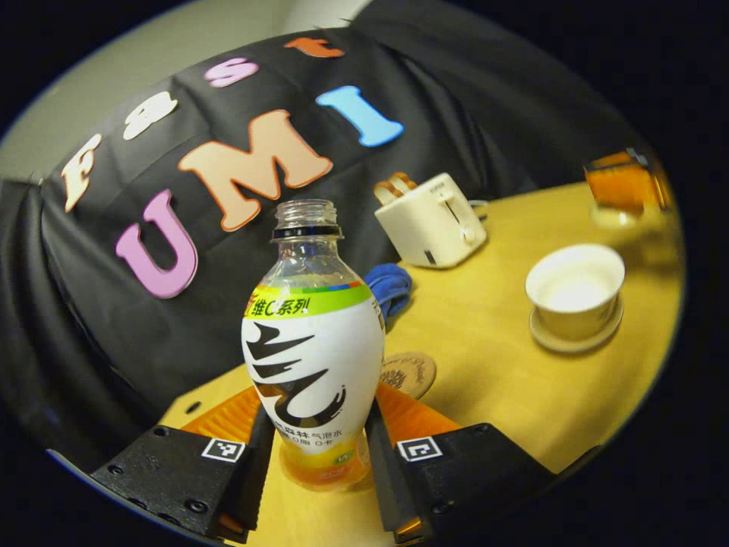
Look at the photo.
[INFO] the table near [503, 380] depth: 0.138 metres
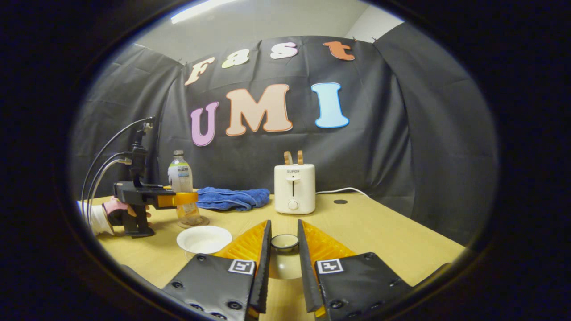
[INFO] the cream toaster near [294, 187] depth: 0.413 metres
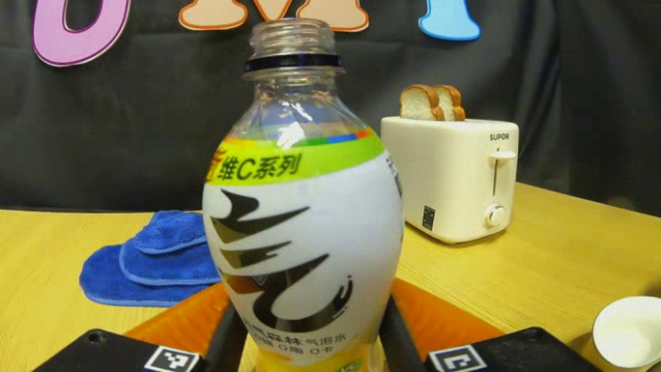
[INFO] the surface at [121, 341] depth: 0.069 metres
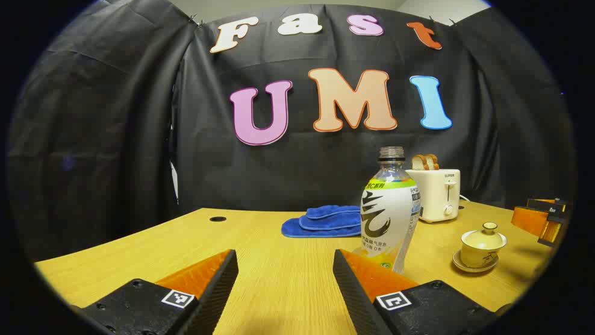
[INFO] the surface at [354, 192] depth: 0.636 metres
